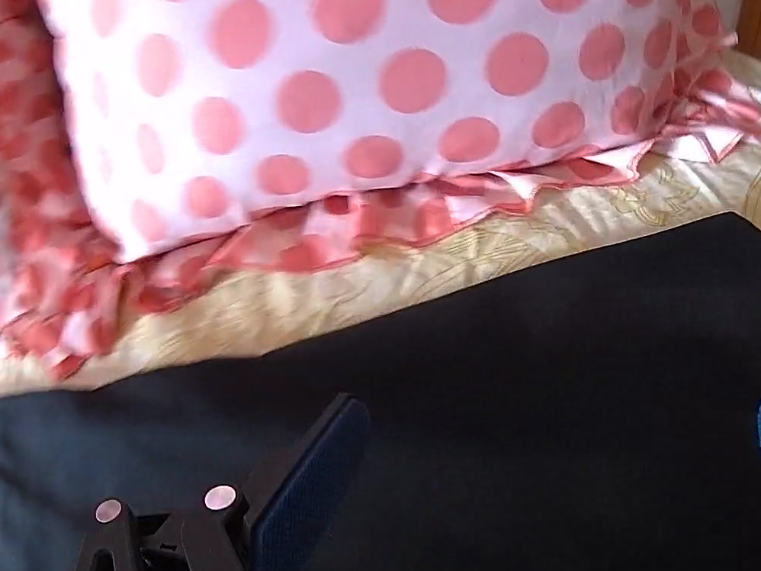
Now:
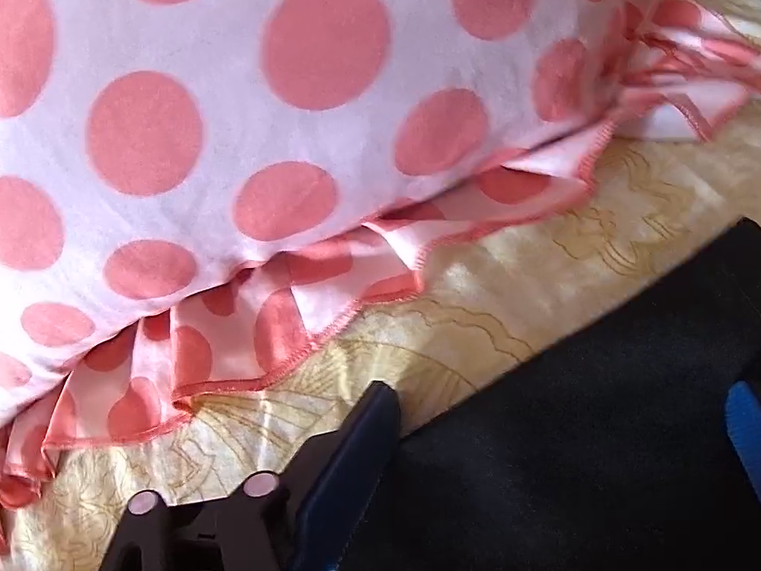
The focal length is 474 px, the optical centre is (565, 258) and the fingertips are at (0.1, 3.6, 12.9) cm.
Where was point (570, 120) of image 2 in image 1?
[630, 136]
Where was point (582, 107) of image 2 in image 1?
[638, 129]
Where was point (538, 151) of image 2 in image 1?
[608, 151]
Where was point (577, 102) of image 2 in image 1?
[635, 126]
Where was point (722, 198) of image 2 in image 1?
[715, 196]
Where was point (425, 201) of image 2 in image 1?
[537, 166]
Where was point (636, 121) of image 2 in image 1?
[669, 144]
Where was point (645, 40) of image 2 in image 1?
[688, 98]
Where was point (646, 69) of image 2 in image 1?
[685, 116]
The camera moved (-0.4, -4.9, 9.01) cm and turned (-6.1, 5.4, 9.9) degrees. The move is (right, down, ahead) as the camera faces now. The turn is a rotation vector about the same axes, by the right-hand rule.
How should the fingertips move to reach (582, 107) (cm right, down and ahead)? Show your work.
Same point in image 1: (638, 129)
Lens distortion: small
Without the rotation = (638, 129) rotated by (6.1, -5.4, -9.9) degrees = (567, 67)
Disparity in y = 67 - 107 = -40 px
Pixels from centre = 67 - 258 = -191 px
Depth = (focal length * move down - pixels from centre * move ahead) / disparity = (474 * (-4.9) - (-191) * 9.01) / (-40) = (-2322.6 - (-1720.91)) / (-40) = -601.69 / (-40) = 15.0 cm
Right of the camera ≈ 0.6 cm
Down from the camera ≈ -5.0 cm
From the fingertips = (right, down, depth) - fingertips = (0.6, -5.0, 15.0) - (0.1, 3.6, 12.9) = (0.5, -8.6, 2.1) cm
If I closed now, would that point be between the fingertips? no
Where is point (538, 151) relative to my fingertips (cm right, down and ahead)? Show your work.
Same point in image 1: (608, 151)
Lens distortion: small
Without the rotation = (608, 151) rotated by (6.1, -5.4, -9.9) degrees = (540, 95)
Disparity in y = 95 - 151 = -56 px
Pixels from centre = 95 - 258 = -163 px
Depth = (focal length * move down - pixels from centre * move ahead) / disparity = (474 * (-4.9) - (-163) * 9.01) / (-56) = (-2322.6 - (-1468.63)) / (-56) = -853.97 / (-56) = 15.2 cm
Right of the camera = (x - centre x) * depth / focal length = (538 - 565) * 15.2 / 474 = -0.9 cm
Down from the camera = (y - centre y) * depth / focal length = (151 - 258) * 15.2 / 474 = -3.4 cm
From the fingertips = (right, down, depth) - fingertips = (-0.9, -3.4, 15.2) - (0.1, 3.6, 12.9) = (-1.0, -7.0, 2.3) cm
If I closed now, would that point be between the fingertips? no
